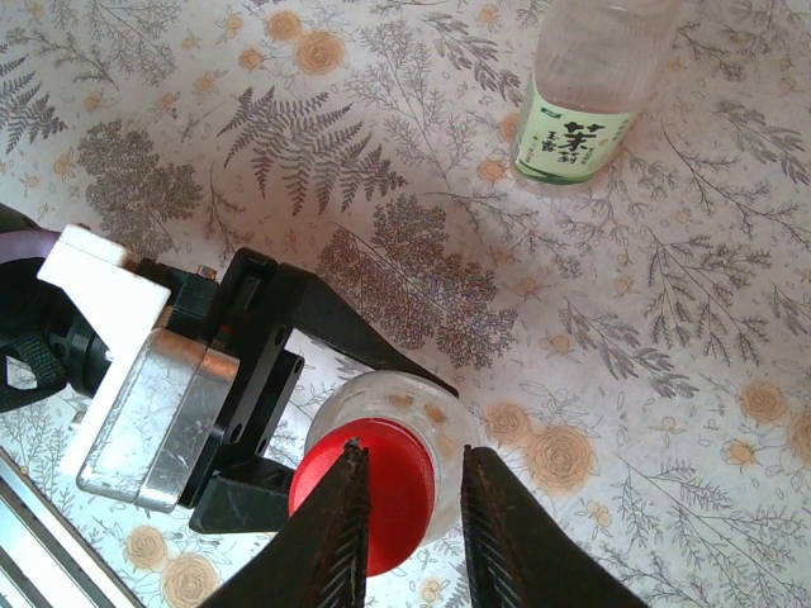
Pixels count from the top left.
Since the red cap at (401, 469) won't move, the green-yellow label must go to the left in the image to meet it.
the depth move for the red cap at (401, 469) to reach the labelled bottle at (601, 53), relative to the camera, is farther
As seen in the photo, from the gripper the labelled bottle is off to the right.
The red cap at (401, 469) is the target; the vertical direction the green-yellow label needs to travel in the image is down.
Looking at the image, the red cap at (401, 469) is positioned relative to the labelled bottle in this vertical direction: down.
Judged by distance to the camera, the red cap at (401, 469) versus the green-yellow label is closer.
